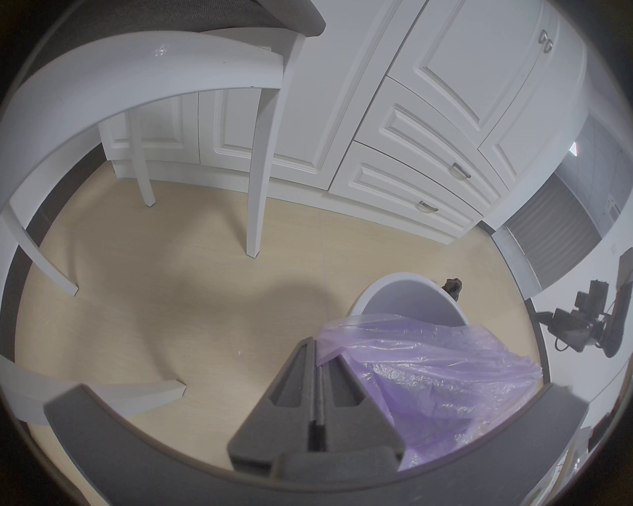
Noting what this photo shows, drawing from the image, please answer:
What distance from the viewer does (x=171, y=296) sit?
285mm

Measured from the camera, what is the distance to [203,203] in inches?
17.61

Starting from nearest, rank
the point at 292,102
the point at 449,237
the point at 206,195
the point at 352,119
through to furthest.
the point at 292,102 < the point at 352,119 < the point at 206,195 < the point at 449,237

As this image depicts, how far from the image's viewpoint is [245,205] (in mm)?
499

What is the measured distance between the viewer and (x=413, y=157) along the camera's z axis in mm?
429

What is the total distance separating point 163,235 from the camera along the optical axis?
1.139 ft

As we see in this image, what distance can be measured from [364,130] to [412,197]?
310 mm

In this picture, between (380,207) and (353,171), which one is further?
(380,207)

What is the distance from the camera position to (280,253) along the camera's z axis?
1.456 feet

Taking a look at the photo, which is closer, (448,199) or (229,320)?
(229,320)

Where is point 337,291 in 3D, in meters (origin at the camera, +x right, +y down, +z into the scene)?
(0.053, 0.098, 0.434)

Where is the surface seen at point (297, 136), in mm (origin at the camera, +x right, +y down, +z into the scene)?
(-50, -300, 383)

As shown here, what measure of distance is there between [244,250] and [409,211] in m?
0.607

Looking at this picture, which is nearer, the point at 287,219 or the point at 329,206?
the point at 287,219

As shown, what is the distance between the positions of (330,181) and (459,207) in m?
0.577

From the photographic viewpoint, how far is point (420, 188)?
52.1 centimetres

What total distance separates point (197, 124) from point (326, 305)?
1.869ft

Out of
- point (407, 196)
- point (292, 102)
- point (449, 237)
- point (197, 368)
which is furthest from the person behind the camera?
point (449, 237)

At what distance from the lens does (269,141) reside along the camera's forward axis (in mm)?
198

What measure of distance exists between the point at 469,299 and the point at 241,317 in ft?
3.141

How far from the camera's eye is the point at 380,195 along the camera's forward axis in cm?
54.9

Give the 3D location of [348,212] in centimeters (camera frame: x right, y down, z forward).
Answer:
(11.9, -15.3, 62.8)

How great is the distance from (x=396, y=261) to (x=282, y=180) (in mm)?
479
